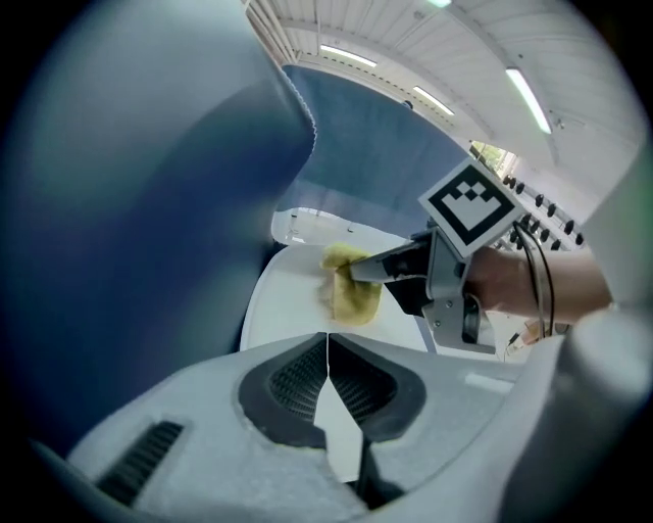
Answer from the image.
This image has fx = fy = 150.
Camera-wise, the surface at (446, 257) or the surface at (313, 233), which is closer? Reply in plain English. Of the surface at (446, 257) and the surface at (313, 233), nearest the camera position is the surface at (446, 257).
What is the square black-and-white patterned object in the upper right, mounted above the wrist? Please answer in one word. Marker
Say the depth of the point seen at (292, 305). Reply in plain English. Measured from the camera, the point seen at (292, 305) is 9 inches away.
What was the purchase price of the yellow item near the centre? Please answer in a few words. The photo cannot tell.
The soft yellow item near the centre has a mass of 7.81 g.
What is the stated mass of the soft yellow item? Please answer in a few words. 7.81 g
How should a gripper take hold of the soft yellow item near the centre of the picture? Pinch a fold of it.
